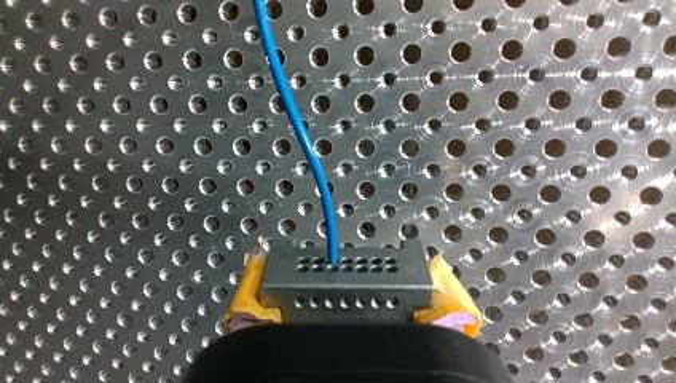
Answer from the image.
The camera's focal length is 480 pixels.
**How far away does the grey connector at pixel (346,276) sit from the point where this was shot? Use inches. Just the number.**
4.9

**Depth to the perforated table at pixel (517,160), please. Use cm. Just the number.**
20.9

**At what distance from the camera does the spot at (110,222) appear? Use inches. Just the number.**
10.3

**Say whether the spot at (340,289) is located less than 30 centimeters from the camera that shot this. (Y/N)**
Y

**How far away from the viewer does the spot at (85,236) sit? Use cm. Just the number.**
26.4

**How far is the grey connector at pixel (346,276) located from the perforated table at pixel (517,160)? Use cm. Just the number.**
12.0

